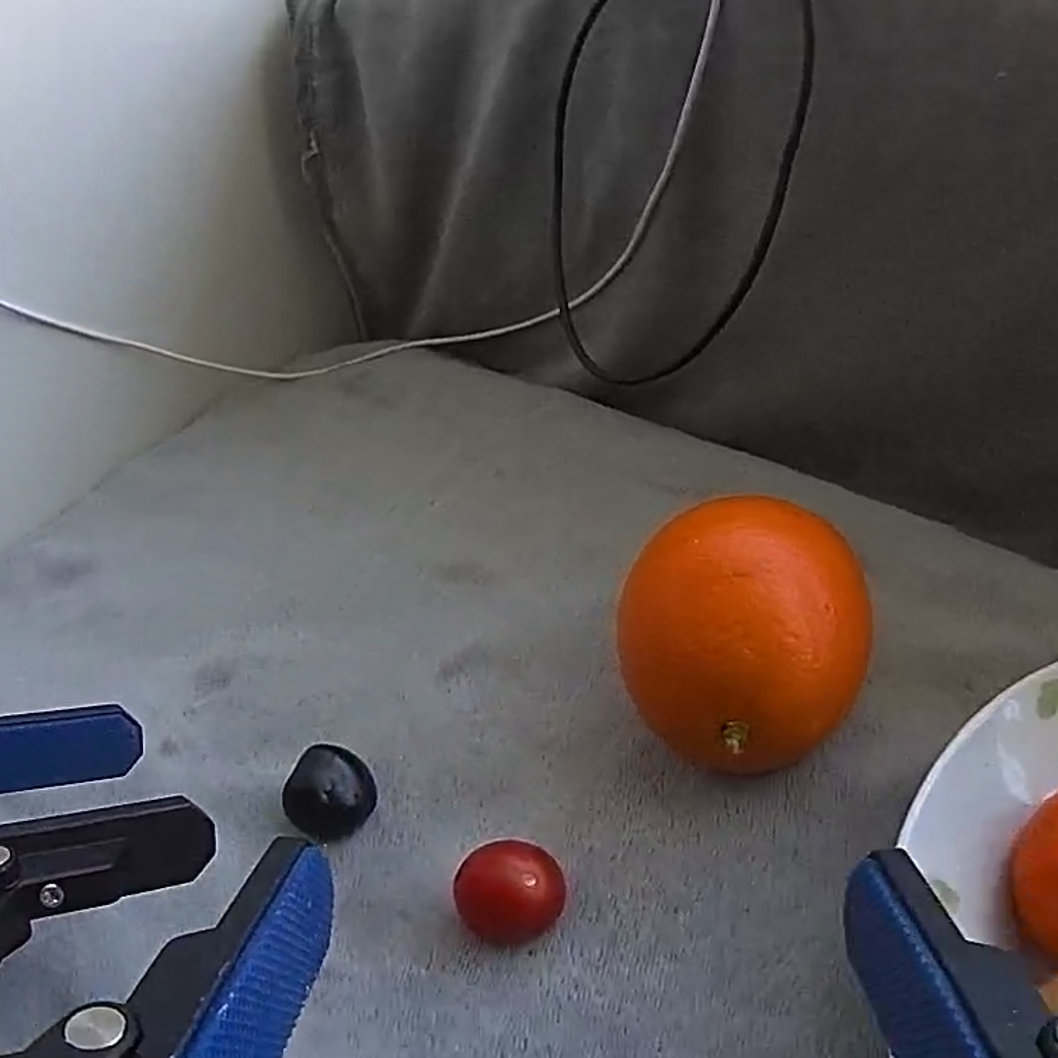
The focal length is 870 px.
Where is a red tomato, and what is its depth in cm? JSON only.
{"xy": [508, 888], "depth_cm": 18.2}
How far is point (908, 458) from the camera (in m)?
0.299
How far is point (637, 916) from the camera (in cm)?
19.3
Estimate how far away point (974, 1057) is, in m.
0.069
